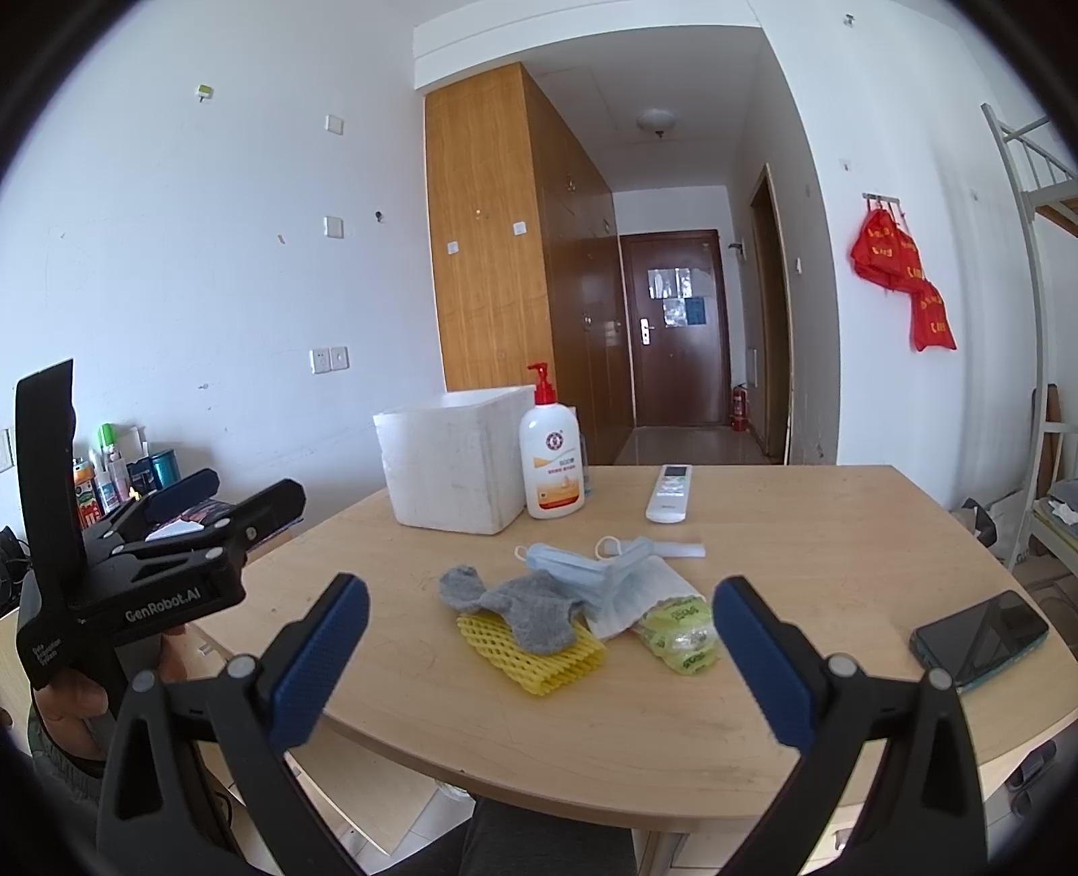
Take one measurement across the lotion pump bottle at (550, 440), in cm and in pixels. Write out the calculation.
Physical size ≈ 19.8 cm
Edge pixels: (542, 362), (558, 517)
Apparent size = √((558 - 542)² + (517 - 362)²) = 156 px
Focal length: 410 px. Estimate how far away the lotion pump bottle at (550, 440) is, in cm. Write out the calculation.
Distance from the camera = focal length × physical size / apparent size = 410 × 19.8 / 156 = 52.0 cm
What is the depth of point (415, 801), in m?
0.637
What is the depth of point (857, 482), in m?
0.506
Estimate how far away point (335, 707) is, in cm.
23.5
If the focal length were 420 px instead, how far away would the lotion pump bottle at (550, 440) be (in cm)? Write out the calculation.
Distance from the camera = focal length × physical size / apparent size = 420 × 19.8 / 156 = 53.3 cm
